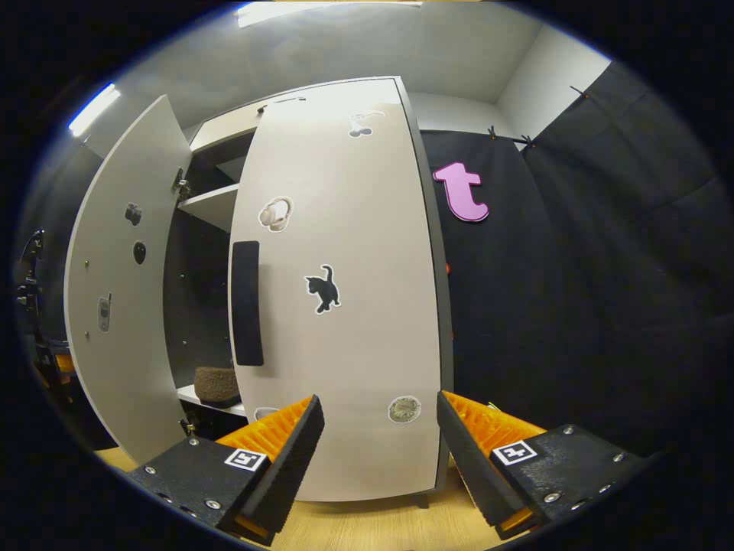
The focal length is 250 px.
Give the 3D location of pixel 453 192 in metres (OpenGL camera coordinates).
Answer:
(0.318, 0.353, -0.825)

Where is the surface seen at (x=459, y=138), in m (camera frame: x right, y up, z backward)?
(0.422, 0.721, -0.906)

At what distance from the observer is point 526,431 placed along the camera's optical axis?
0.237 feet

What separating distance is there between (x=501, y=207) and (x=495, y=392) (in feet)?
2.487

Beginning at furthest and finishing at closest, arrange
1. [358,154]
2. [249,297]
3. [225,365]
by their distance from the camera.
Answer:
1. [225,365]
2. [358,154]
3. [249,297]

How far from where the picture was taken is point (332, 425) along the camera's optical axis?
0.259m

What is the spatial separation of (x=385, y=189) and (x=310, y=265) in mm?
156

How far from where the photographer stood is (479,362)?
68.5 centimetres

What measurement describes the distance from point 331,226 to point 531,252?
77.6cm

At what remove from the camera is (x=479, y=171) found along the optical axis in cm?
84.4

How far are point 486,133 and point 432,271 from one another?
3.809 feet

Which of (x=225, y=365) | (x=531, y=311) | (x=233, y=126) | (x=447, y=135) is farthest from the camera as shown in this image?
(x=447, y=135)

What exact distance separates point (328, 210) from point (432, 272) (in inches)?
6.43

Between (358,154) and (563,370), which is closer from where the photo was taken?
(358,154)

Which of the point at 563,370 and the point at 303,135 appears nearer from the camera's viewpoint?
the point at 303,135

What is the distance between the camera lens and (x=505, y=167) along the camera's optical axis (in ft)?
2.765

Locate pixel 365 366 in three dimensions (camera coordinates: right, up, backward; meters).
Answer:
(-0.003, -0.122, -0.273)

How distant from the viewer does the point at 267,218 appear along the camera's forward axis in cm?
31.1

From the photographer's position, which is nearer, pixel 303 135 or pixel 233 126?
pixel 303 135

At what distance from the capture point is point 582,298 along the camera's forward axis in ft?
2.087

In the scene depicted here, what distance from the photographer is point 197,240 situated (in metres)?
0.491

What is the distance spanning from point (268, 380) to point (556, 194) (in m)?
1.169

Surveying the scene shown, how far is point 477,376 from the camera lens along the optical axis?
0.675 m
